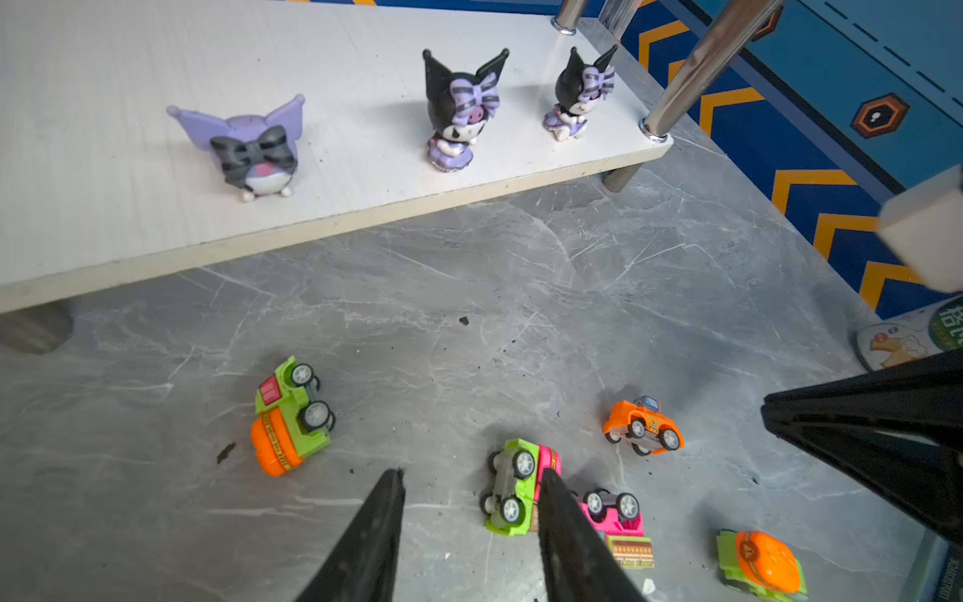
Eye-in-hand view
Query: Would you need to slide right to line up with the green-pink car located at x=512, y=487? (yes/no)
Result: Yes.
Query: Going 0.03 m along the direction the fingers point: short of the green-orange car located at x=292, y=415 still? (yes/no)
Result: Yes.
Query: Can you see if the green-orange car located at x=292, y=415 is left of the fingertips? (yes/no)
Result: Yes.
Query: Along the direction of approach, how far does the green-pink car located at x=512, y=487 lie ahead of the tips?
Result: It's 6.0 cm.
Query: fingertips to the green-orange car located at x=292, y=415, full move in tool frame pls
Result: Move the gripper 9.0 cm left, 4.2 cm down and 6.9 cm forward.
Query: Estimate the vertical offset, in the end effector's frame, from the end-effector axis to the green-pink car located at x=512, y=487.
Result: For the arm to point straight at the green-pink car located at x=512, y=487, its up/down shift in gripper coordinates is 8.5 cm down.
